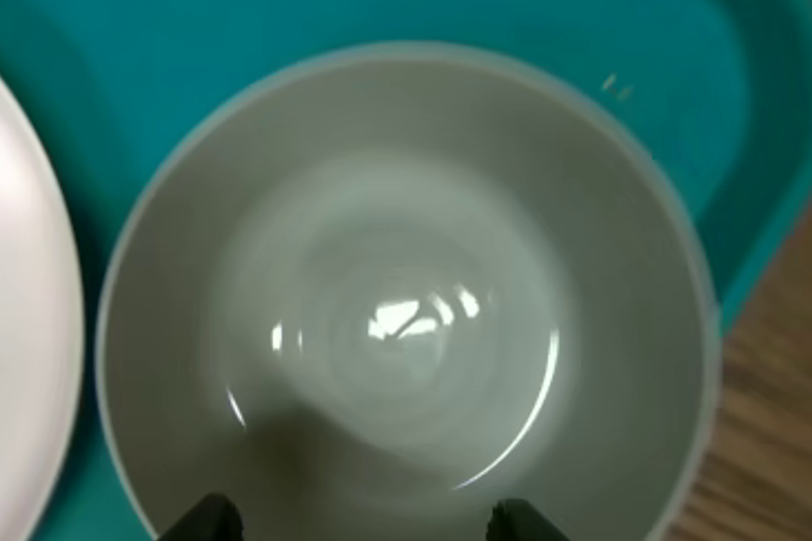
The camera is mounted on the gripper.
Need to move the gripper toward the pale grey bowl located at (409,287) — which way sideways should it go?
right
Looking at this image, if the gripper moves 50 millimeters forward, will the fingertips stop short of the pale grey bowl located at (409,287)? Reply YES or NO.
YES
